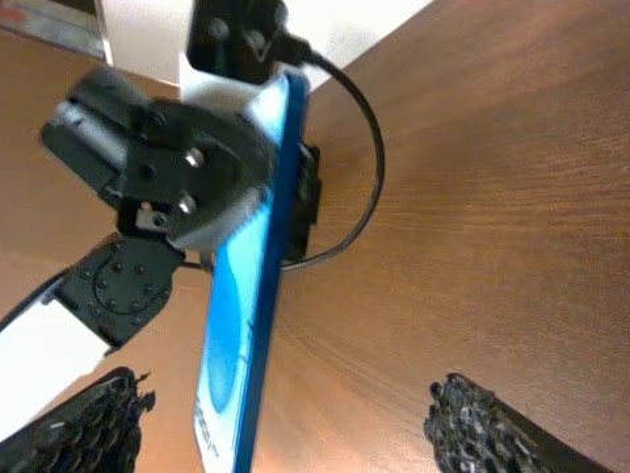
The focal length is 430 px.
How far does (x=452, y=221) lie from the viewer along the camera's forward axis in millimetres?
363

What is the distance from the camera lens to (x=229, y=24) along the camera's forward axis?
0.657 feet

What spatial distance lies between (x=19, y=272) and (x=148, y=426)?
399 mm

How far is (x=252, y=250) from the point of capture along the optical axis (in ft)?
0.483

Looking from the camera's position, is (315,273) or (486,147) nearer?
(486,147)

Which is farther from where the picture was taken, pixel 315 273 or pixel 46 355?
pixel 315 273

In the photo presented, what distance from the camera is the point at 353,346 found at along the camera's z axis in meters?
0.461

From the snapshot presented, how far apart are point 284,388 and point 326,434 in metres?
0.143

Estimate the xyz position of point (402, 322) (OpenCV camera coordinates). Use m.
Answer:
(0.079, 0.078, 0.394)

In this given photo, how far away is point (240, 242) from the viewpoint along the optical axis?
0.161 m

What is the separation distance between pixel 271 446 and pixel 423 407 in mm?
342

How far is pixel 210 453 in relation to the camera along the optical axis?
0.556 ft

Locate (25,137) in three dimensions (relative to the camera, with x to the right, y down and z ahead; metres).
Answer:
(-0.572, -0.196, 0.805)

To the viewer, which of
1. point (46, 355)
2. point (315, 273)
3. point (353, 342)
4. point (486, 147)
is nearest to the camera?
point (46, 355)

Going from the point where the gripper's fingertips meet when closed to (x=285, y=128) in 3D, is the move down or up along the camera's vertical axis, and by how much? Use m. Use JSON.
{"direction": "up", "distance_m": 0.068}

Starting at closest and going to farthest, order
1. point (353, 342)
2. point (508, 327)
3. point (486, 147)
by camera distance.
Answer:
point (508, 327) < point (486, 147) < point (353, 342)

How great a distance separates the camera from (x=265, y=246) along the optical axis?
13.7 cm

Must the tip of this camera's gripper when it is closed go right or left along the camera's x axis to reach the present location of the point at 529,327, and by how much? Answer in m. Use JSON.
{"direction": "right", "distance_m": 0.140}

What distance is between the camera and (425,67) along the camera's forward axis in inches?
17.70

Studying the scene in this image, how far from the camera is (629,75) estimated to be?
253mm

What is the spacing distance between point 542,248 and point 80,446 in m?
0.281

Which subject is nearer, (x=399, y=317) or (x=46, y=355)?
(x=46, y=355)

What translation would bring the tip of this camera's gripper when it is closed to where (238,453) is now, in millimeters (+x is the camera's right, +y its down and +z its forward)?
(-21, 39, 48)

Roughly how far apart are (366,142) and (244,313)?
0.421 meters

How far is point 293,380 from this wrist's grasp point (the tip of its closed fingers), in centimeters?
51.4

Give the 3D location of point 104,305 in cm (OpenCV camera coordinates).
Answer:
(-13.2, 4.3, 26.0)

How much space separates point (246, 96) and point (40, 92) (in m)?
0.828
